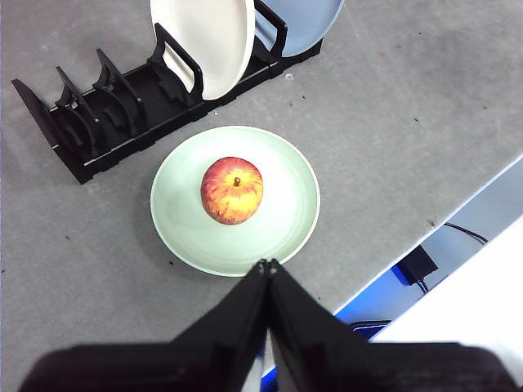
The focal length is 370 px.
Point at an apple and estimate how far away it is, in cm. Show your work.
Position in the image: (233, 189)
Edge pixels: (232, 157), (232, 224)
Size in pixels = 224 - 157 = 67 px
Actual size ≈ 7.5 cm
Distance from the camera = focal length · actual size / size in pixels = 370 · 7.5 / 67 = 41.4 cm
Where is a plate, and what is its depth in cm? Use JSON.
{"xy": [285, 203], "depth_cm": 45.8}
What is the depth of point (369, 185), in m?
0.49
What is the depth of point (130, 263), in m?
0.42
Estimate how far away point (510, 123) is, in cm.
54.5
